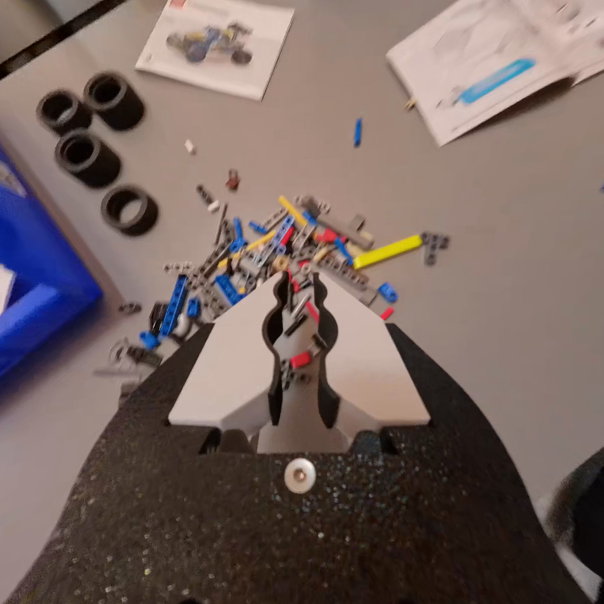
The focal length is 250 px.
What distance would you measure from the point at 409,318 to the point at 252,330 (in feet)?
0.48

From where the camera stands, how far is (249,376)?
75mm

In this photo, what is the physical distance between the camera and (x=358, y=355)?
3.26 inches

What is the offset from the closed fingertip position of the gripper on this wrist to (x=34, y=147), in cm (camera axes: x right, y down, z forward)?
(-26.1, -13.6, 9.4)

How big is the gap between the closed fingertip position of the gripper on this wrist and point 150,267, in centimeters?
14.7

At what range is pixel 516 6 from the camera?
0.739ft

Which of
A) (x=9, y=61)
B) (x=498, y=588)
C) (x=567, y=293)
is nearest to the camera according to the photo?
(x=498, y=588)

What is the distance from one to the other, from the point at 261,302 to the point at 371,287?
114 millimetres

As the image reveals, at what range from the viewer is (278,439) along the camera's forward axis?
18.8 cm

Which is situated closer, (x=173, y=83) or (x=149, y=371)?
(x=149, y=371)

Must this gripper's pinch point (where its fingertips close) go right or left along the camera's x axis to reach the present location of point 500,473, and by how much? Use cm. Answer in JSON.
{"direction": "right", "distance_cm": 4.2}

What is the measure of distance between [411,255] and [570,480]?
20.7 centimetres

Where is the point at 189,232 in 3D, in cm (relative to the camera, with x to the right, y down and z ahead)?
(-9.9, -6.0, 22.2)

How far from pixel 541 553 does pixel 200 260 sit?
22.9 cm

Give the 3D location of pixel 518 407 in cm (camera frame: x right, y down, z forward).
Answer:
(15.4, 7.5, 18.0)

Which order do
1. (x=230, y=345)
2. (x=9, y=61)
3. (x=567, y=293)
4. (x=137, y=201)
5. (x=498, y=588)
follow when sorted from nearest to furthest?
1. (x=498, y=588)
2. (x=230, y=345)
3. (x=567, y=293)
4. (x=137, y=201)
5. (x=9, y=61)

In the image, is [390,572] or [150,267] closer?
[390,572]

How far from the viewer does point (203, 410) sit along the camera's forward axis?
0.07m

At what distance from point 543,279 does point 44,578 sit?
28.0cm

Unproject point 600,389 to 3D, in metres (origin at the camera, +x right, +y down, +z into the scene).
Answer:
(0.209, 0.062, 0.178)

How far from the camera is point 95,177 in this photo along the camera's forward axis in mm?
223

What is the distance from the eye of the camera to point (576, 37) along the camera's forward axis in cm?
22.5

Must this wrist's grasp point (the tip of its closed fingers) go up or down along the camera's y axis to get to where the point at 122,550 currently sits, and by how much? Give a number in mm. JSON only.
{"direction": "down", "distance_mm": 55}

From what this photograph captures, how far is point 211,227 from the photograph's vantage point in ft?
0.73

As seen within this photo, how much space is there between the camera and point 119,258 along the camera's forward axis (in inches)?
8.72

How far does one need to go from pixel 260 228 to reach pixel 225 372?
0.510ft

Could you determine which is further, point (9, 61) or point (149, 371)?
point (9, 61)
